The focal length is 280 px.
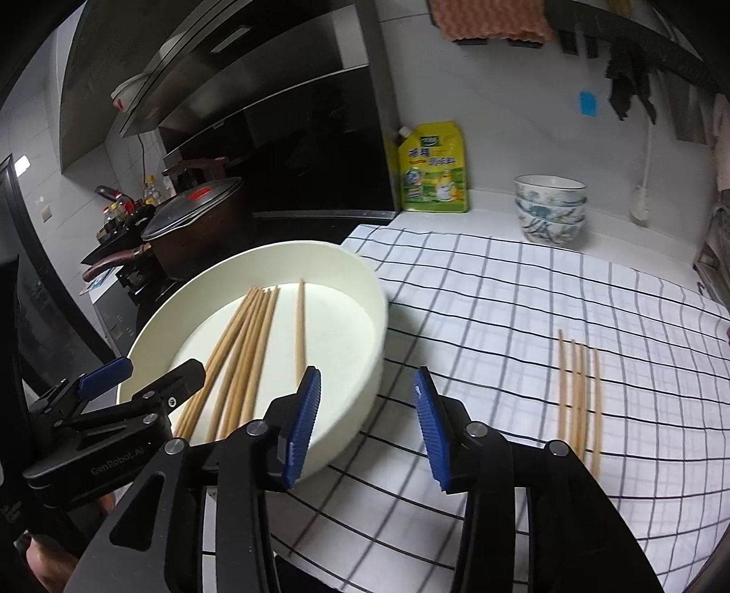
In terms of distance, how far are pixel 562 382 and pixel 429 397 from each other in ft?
0.656

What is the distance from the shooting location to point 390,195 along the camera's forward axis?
493mm

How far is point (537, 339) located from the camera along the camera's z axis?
0.253 metres

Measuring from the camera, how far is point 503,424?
0.200 meters

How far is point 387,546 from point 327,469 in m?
0.081

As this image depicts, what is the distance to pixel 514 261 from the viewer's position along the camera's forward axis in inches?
13.31

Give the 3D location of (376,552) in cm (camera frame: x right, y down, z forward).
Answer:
(0.7, 16.9, 14.2)

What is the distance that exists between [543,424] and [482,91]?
49.7cm

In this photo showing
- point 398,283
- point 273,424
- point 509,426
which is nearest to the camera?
point 273,424

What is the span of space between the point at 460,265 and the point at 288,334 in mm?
236

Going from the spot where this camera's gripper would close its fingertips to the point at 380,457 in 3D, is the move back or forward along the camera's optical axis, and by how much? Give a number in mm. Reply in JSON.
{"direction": "forward", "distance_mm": 73}

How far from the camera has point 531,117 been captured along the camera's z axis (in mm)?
328

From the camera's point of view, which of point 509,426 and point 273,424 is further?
point 509,426

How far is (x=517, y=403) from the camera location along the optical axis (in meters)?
0.210

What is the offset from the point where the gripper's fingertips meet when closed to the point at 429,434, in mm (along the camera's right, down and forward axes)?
(20, 5, -43)

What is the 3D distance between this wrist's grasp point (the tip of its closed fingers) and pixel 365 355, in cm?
12.4

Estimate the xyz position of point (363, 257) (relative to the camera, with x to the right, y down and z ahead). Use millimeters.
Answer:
(-4, -80, 413)

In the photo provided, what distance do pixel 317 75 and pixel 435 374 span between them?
0.521m

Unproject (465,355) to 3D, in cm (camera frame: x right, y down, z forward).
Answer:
(9.6, 4.3, 26.0)

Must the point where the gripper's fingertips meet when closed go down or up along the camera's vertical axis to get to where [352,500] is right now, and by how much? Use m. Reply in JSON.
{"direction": "down", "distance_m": 0.106}

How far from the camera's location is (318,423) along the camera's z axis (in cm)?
21.0

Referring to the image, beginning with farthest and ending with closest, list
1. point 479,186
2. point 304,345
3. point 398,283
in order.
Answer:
point 479,186, point 398,283, point 304,345

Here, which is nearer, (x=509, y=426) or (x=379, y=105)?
(x=509, y=426)

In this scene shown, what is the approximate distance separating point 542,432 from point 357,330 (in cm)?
19.9

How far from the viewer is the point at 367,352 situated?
254mm

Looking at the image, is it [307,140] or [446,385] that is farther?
[307,140]

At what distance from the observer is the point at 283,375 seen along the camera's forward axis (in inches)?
9.95
